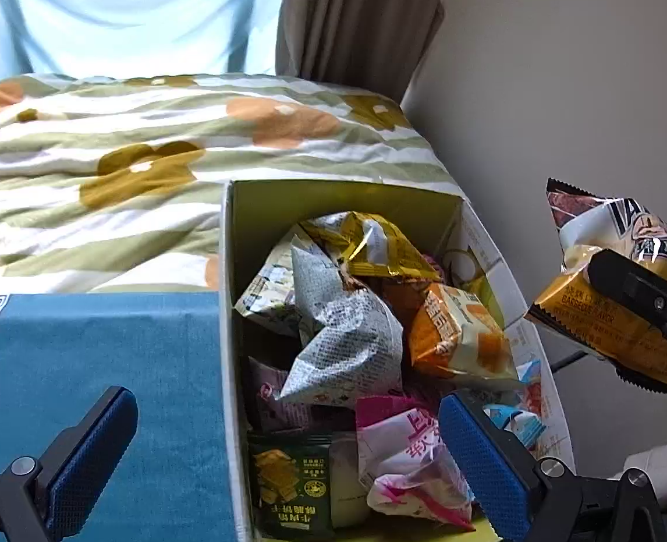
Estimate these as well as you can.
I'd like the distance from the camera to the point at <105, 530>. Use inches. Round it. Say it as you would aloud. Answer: eight inches
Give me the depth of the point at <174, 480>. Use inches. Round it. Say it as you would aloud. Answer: ten inches
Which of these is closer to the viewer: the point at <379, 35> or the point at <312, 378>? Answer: the point at <312, 378>
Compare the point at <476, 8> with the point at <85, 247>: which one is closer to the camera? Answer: the point at <85, 247>
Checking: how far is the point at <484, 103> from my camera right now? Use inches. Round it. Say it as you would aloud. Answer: thirty-eight inches
